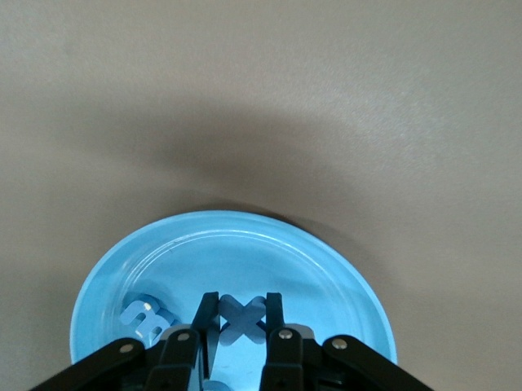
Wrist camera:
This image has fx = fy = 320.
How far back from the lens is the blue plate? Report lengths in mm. 202mm
